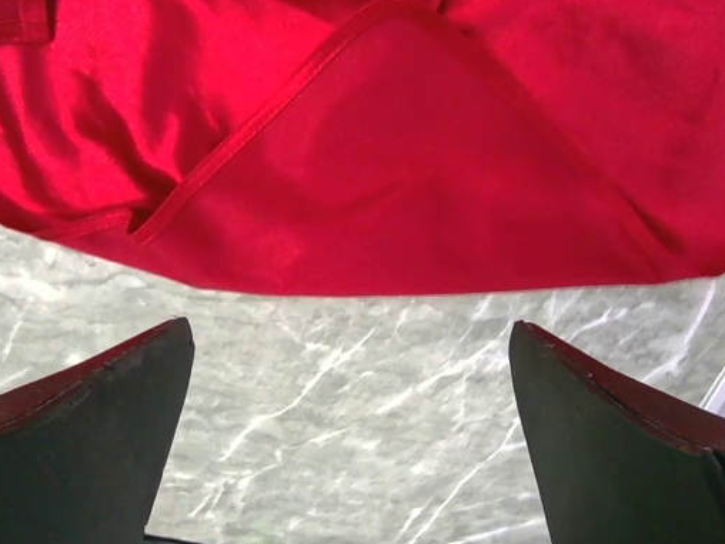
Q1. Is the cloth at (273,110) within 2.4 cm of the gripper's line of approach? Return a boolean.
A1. false

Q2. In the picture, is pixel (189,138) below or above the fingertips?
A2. above

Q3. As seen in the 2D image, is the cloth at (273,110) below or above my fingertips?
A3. above

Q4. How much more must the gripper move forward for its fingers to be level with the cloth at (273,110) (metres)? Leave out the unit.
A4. 0.138

